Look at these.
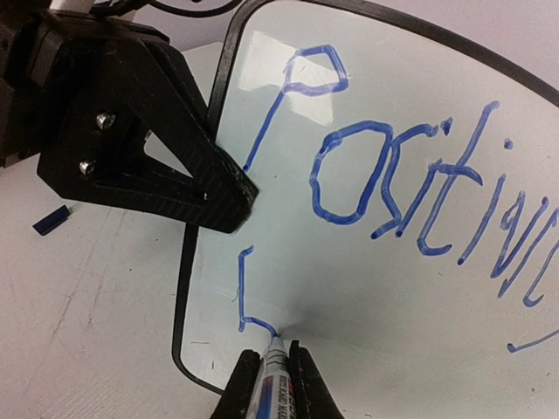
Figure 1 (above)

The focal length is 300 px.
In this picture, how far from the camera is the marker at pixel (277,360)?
around 8.7cm
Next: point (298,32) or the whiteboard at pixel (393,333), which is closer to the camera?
point (298,32)
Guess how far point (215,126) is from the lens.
around 11.4cm
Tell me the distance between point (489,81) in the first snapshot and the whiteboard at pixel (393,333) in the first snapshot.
around 11.5cm
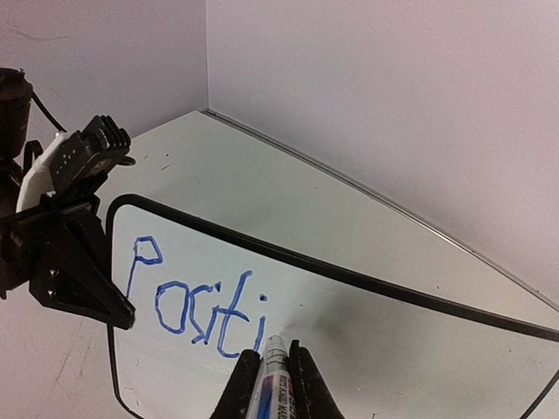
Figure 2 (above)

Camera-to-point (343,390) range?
around 14.6cm
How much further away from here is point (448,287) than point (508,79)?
around 9.2cm
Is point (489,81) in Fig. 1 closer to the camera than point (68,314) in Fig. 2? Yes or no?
yes
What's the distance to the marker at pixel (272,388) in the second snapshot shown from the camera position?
around 6.9cm
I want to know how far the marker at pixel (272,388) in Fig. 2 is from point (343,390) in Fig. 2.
around 10.3cm
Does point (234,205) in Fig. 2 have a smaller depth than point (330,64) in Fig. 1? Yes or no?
no
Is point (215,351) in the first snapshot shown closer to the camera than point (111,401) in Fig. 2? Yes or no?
yes
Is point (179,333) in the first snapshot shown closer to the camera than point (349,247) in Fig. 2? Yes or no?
yes
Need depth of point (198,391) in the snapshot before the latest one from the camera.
around 18.3cm
